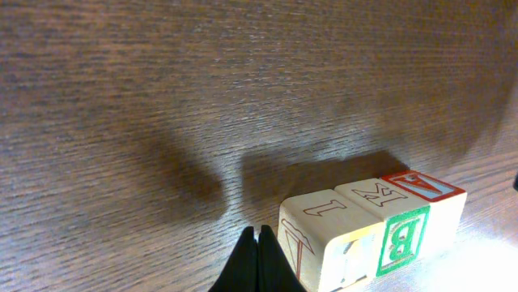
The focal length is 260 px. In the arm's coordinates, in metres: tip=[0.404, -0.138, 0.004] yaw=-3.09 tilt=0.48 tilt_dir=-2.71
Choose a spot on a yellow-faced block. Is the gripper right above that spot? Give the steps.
Yellow-faced block: at (321, 238)
Spot straight below the gripper: (241, 218)
Error right in the picture: about 0.019 m
Error up in the picture: about 0.003 m
Picture right, in the arm's axes = (cos(yaw), sin(yaw)) = (cos(-3.09), sin(-3.09)) = (-0.999, -0.052)
Picture up, in the arm's axes = (-sin(yaw), cos(yaw)) = (0.052, -0.999)
Move = error right * picture right + error up * picture up = 0.019 * (-0.999, -0.052) + 0.003 * (0.052, -0.999) = (-0.019, -0.004) m
Target = tip + move = (0.404, -0.138) + (-0.019, -0.004) = (0.385, -0.142) m
Distance to move = sqrt((-0.019)^2 + (-0.004)^2) = 0.019 m
Lined up (within 0.02 m)? 0.019 < 0.02, so yes
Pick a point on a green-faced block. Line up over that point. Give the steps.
Green-faced block: at (402, 238)
Spot straight below the gripper: (241, 218)
Error right in the picture: about 0.062 m
Error up in the picture: about -0.009 m
Picture right, in the arm's axes = (cos(yaw), sin(yaw)) = (cos(-3.09), sin(-3.09)) = (-0.999, -0.052)
Picture up, in the arm's axes = (-sin(yaw), cos(yaw)) = (0.052, -0.999)
Move = error right * picture right + error up * picture up = 0.062 * (-0.999, -0.052) + (-0.009) * (0.052, -0.999) = (-0.062, 0.006) m
Target = tip + move = (0.404, -0.138) + (-0.062, 0.006) = (0.342, -0.132) m
Distance to move = sqrt((-0.062)^2 + 0.006^2) = 0.062 m
Lined up already (within 0.02 m)? 0.062 >= 0.02, so no
